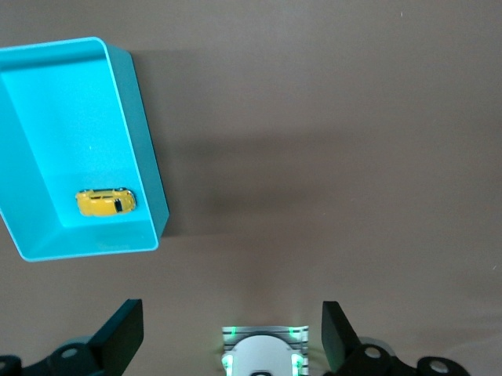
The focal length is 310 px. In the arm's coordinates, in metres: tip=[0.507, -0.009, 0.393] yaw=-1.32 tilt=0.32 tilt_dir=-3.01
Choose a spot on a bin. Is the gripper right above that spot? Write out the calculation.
Bin: at (147, 157)
Going straight down, the gripper lands at: (255, 137)
Offset right in the image ≈ -0.176 m
Offset up in the image ≈ -0.019 m
Image right, in the arm's axes = (cos(yaw), sin(yaw)) = (cos(-1.32), sin(-1.32)) = (0.248, -0.969)
Image up, in the arm's axes = (-sin(yaw), cos(yaw)) = (0.969, 0.248)
Move = offset right × image right + offset up × image up = -0.176 × (0.248, -0.969) + (-0.019) × (0.969, 0.248) = (-0.062, 0.166) m
New position = tip + move = (0.507, -0.009) + (-0.062, 0.166) = (0.445, 0.157) m
Length of the move = √((-0.062)² + 0.166²) = 0.177 m
Lined up (within 0.02 m)? 0.177 ≥ 0.02, so no
